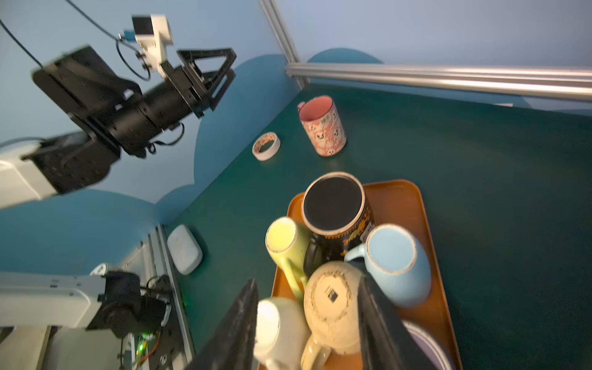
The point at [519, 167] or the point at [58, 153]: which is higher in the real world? The point at [58, 153].
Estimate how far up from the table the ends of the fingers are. Roughly 11.0 inches.
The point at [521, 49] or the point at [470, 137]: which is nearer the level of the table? The point at [470, 137].
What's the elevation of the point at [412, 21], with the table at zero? Roughly 6.0 inches.
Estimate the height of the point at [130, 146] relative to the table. Roughly 11.5 inches.
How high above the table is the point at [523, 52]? Roughly 3.4 inches.
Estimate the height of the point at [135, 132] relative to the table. Roughly 11.9 inches.
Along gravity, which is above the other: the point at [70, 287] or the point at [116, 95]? The point at [116, 95].
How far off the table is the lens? Roughly 14.7 inches.
